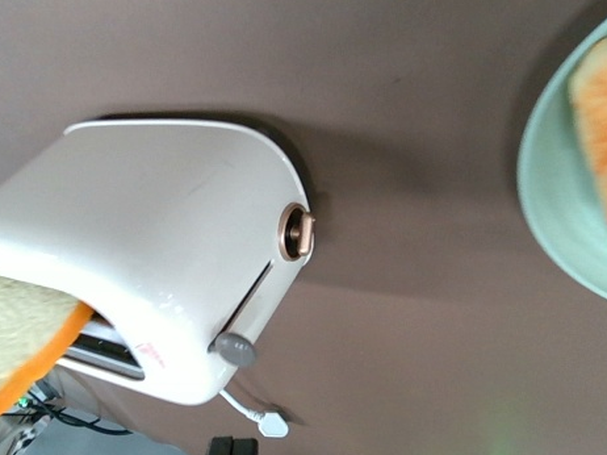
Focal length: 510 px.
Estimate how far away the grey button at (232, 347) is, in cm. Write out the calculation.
True span ≈ 2.4 cm
Opposite edges: (217, 337), (253, 361)
Span in the image = √((253 - 217)² + (361 - 337)²) = 43 px
Distance = focal length · true span / span in the image = 510 · 2.4 / 43 = 28.5 cm
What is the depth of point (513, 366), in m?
0.400
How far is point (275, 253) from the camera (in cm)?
32.9
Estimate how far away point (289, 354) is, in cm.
54.4
